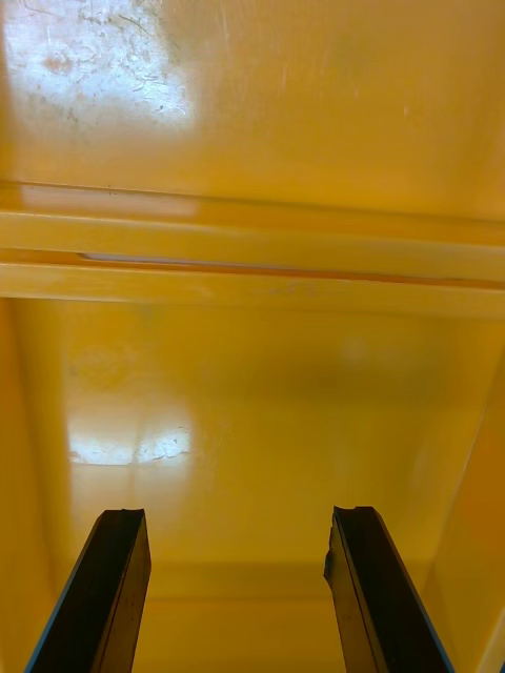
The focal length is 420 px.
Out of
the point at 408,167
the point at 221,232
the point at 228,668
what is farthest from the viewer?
the point at 228,668

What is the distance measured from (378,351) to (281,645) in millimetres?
238

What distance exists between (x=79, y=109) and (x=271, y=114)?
0.094 meters

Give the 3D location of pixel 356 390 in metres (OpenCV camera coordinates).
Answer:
(0.073, 0.042, 0.267)

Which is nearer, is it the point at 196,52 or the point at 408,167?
the point at 196,52

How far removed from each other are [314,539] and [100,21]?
34.9cm

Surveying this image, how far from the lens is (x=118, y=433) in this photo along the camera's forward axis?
269 mm

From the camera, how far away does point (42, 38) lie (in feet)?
0.617

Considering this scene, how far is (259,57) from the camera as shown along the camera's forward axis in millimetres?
195

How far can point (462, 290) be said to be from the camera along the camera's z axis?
17.5 centimetres

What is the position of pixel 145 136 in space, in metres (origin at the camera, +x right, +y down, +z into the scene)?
(-0.048, -0.095, 0.205)

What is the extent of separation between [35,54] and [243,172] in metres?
0.111

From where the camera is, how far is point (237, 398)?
26.4 cm

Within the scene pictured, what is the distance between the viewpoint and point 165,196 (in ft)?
0.711

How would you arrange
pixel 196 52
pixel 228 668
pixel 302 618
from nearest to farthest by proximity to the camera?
pixel 196 52 < pixel 228 668 < pixel 302 618

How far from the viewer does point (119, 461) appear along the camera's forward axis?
0.277m

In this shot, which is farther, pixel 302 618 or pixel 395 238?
pixel 302 618

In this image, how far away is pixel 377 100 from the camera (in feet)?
0.672

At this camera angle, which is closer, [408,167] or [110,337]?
[408,167]

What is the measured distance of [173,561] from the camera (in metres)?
0.314

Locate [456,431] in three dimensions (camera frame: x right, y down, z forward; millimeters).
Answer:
(147, 73, 283)

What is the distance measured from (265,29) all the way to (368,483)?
284 mm

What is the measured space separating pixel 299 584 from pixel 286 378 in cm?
19.1
